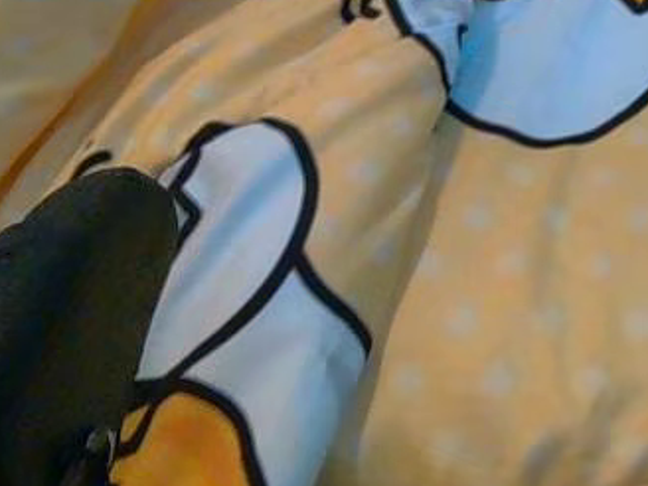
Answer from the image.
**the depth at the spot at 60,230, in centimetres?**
8.1 centimetres

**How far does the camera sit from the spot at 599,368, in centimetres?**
25.7 centimetres

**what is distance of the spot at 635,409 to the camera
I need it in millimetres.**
250 millimetres

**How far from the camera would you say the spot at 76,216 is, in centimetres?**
8.4 centimetres

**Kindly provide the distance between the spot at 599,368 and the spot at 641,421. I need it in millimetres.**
20 millimetres

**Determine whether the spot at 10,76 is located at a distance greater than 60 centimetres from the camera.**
no

